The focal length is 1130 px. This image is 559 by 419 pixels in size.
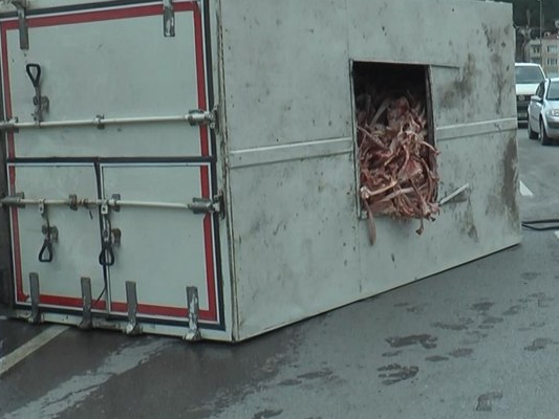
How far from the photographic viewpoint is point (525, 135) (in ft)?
95.9

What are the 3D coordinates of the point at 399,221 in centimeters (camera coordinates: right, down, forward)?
(96, 10, 899)

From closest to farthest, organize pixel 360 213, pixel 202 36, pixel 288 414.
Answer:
pixel 288 414
pixel 202 36
pixel 360 213

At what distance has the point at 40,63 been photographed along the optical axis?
8.09 meters

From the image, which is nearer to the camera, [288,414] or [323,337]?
[288,414]

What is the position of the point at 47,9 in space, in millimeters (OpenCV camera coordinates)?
(-1595, -1386, 7973)

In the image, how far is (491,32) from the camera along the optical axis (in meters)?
10.3

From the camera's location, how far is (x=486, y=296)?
8.49m

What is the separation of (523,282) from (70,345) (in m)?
3.56

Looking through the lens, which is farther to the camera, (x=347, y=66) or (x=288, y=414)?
(x=347, y=66)

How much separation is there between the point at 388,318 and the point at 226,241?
4.57ft

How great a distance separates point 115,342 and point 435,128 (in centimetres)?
337

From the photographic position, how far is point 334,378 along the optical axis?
6.45 m

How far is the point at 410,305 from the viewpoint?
8.38 metres

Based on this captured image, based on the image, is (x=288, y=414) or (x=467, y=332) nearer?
(x=288, y=414)

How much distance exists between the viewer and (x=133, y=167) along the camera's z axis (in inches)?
302

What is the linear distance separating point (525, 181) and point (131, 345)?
1028cm

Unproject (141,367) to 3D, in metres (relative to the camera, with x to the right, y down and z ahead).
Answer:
(-0.83, 0.96, 7.03)

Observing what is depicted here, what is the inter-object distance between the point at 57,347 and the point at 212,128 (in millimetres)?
1821

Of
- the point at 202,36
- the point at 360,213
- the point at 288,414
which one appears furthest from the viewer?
the point at 360,213

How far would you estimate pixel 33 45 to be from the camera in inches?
319

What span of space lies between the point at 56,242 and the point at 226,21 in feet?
7.11

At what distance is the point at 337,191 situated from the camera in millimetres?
8340
